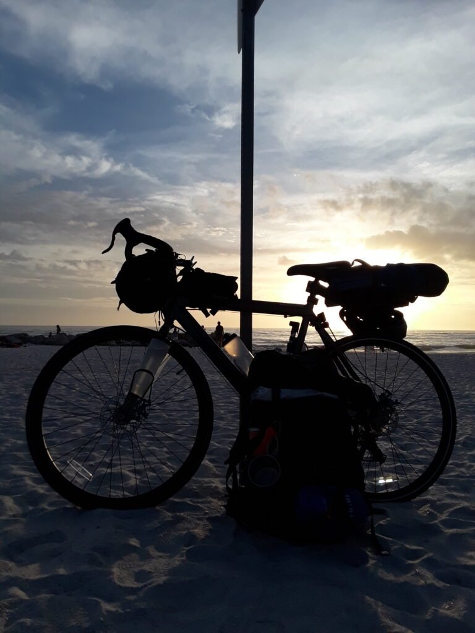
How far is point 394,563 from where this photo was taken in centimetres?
229

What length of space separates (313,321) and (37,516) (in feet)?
6.83

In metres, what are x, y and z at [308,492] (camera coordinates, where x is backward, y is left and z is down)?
(-2.36, -0.36, 0.90)

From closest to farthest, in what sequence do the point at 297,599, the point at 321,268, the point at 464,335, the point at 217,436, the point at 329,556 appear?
1. the point at 297,599
2. the point at 329,556
3. the point at 321,268
4. the point at 217,436
5. the point at 464,335

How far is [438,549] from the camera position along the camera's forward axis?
8.08 feet

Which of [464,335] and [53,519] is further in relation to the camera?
[464,335]

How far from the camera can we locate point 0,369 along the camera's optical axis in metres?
12.2

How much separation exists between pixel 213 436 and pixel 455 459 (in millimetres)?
2342

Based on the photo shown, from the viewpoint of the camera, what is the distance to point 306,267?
302 cm

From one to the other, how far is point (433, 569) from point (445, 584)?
0.46 feet

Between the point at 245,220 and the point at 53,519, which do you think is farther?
the point at 245,220

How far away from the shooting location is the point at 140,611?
187 cm

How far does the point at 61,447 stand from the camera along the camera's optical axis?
14.4 ft

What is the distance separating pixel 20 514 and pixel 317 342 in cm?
213

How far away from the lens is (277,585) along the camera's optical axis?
2059 millimetres

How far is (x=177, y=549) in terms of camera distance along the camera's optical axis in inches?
94.5

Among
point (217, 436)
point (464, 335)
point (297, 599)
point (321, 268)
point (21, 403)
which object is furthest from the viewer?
point (464, 335)

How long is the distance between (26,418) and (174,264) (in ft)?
4.25

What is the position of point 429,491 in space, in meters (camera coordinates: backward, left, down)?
(-3.33, -1.38, 1.26)

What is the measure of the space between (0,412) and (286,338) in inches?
1784

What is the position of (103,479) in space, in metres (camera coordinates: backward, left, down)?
(-3.42, 0.99, 1.21)

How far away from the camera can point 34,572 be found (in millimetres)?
2150
